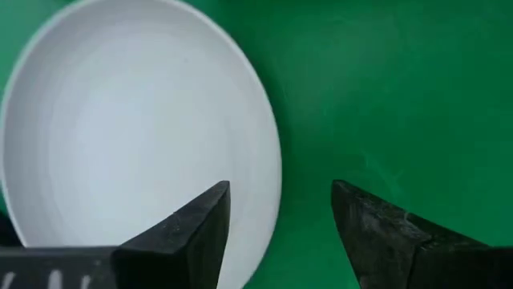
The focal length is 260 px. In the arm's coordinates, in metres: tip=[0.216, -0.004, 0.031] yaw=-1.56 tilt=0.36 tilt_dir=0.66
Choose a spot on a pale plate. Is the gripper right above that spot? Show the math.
Pale plate: pixel (138, 121)
Going straight down, the gripper lands at: (292, 175)
Gap right in the image ≈ -0.102 m
Gap up in the image ≈ 0.033 m
Image right, in the arm's axes = (cos(yaw), sin(yaw)) = (cos(-1.56), sin(-1.56)) = (0.011, -1.000)
Image up, in the arm's axes = (-sin(yaw), cos(yaw)) = (1.000, 0.011)
Move = gap right × image right + gap up × image up = -0.102 × (0.011, -1.000) + 0.033 × (1.000, 0.011) = (0.032, 0.102) m
New position = tip + move = (0.216, -0.004) + (0.032, 0.102) = (0.248, 0.098) m
Length of the move = √(0.032² + 0.102²) = 0.107 m
Lined up (within 0.02 m)? 0.107 ≥ 0.02, so no
